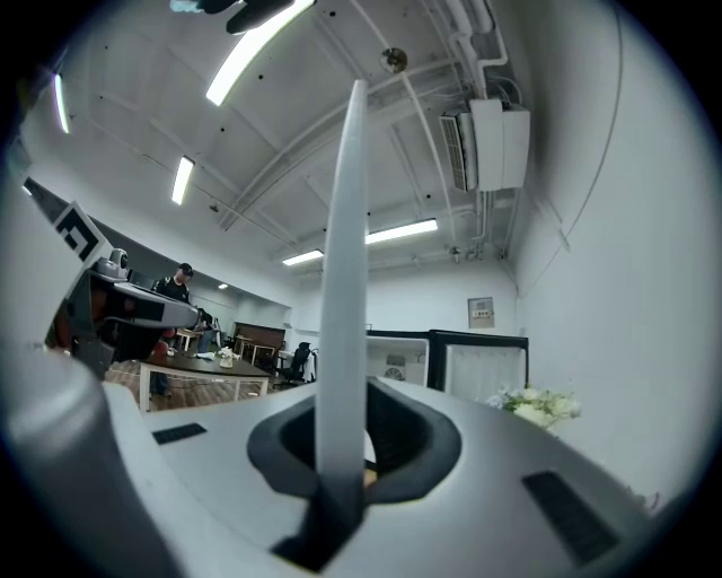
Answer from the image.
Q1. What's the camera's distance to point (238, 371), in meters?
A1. ~1.333 meters

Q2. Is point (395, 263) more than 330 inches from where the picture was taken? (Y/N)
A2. N

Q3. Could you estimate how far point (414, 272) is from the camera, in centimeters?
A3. ~362.8 centimeters

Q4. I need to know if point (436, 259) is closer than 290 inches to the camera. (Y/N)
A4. Y

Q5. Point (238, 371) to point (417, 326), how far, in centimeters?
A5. ~295.6 centimeters

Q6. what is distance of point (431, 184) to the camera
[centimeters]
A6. ~216.3 centimeters

